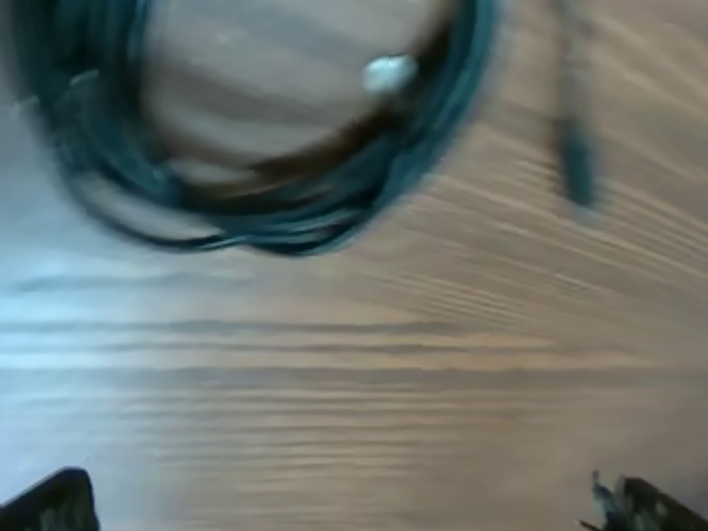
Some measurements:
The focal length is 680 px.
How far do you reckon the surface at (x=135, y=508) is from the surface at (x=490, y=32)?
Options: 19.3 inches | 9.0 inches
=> 9.0 inches
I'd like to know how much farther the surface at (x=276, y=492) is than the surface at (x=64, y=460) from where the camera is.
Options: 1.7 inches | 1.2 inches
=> 1.7 inches
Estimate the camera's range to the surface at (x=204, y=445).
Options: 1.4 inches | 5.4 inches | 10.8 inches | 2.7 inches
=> 10.8 inches
